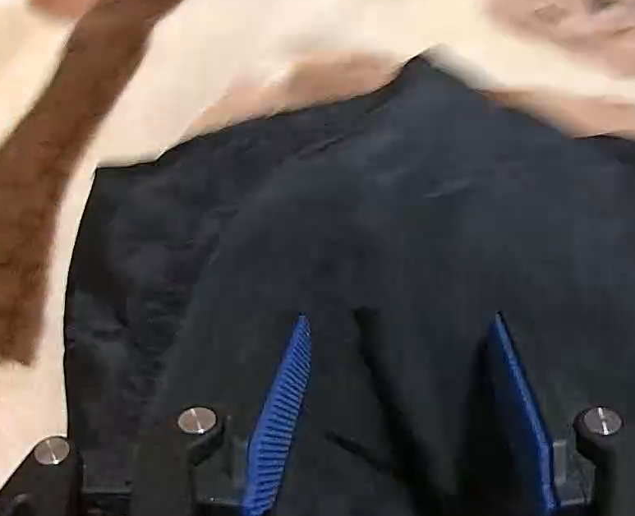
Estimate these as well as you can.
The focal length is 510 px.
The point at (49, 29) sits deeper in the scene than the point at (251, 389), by 20 cm.
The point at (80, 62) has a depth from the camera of 28 cm.
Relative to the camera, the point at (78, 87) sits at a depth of 27 cm.
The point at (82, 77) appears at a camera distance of 27 cm.
